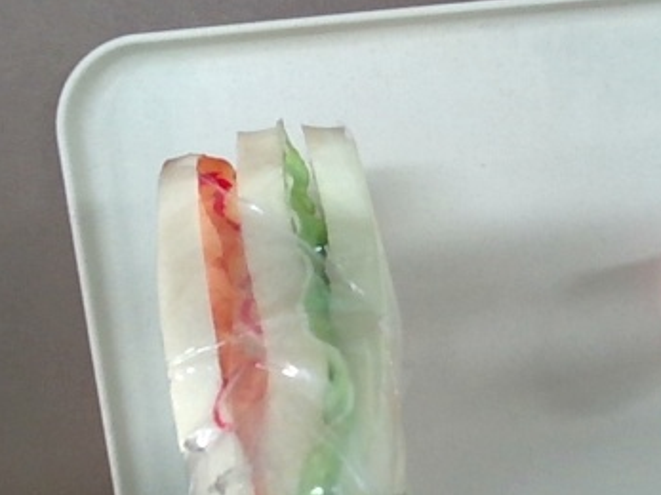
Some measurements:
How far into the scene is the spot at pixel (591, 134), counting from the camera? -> 28.4 centimetres
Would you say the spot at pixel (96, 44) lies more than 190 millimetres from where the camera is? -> Yes
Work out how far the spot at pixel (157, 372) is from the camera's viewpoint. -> 29.7 centimetres
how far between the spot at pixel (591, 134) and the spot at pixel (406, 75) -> 7.6 centimetres
